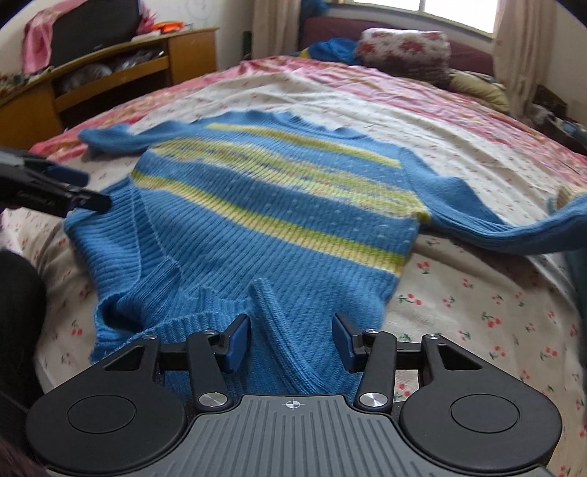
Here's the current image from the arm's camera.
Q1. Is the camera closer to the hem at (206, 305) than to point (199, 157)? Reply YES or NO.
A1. YES

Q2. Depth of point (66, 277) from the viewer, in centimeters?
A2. 21.4 centimeters

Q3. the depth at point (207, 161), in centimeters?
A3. 31.1 centimeters

